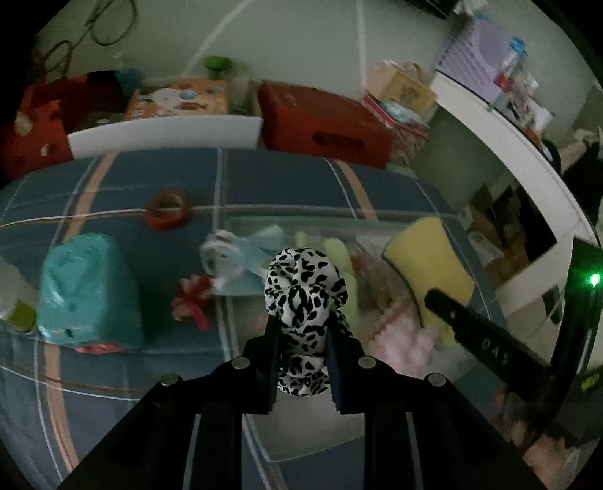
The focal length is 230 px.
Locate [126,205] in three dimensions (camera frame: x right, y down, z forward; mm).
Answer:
(-226, -56, 237)

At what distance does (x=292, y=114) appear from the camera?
1.457ft

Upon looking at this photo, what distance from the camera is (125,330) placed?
12.6cm

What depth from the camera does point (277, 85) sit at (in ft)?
1.771

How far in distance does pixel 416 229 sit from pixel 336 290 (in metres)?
0.118

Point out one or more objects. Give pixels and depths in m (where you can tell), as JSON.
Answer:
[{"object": "clear bin", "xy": [322, 445]}, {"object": "leopard-print scrunchie", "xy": [304, 287], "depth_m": 0.116}, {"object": "plaid bedspread", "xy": [286, 180], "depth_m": 0.351}, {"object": "red tape ring", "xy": [166, 209]}, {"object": "teal pouch", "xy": [87, 290]}]

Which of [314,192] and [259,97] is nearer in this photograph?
[314,192]

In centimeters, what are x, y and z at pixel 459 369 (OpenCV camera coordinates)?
(23.1, 17.5, 24.5)

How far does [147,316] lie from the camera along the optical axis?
17.9 centimetres

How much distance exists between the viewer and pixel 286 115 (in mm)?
442

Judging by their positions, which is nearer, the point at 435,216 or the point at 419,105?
the point at 435,216

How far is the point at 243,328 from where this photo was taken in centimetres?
20.1

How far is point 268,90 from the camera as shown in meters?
0.502

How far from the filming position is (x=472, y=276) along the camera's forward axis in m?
0.364

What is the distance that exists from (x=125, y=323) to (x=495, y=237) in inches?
39.54

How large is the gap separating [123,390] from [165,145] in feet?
1.288

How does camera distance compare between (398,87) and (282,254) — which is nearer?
(282,254)

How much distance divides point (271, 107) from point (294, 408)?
55.2cm
